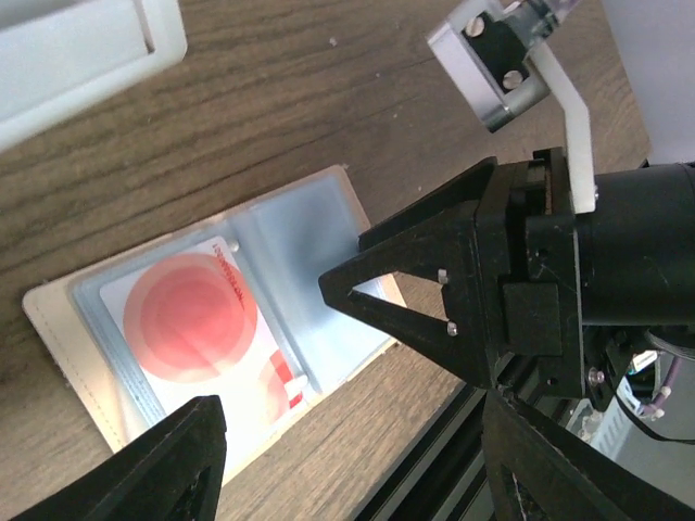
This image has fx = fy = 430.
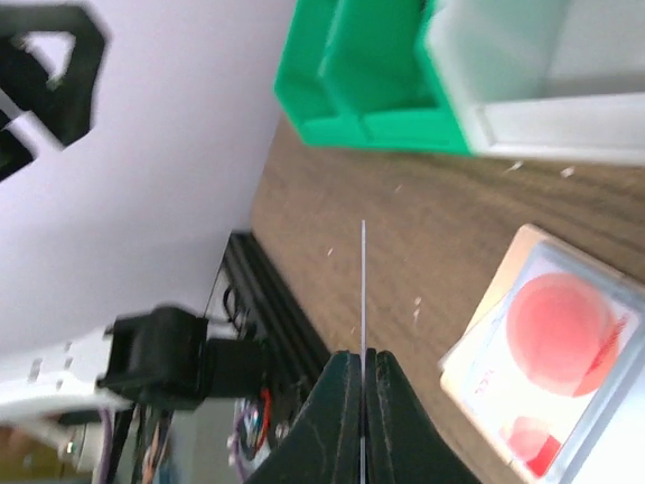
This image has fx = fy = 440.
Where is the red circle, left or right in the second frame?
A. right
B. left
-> A
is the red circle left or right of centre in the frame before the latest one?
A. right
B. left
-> B
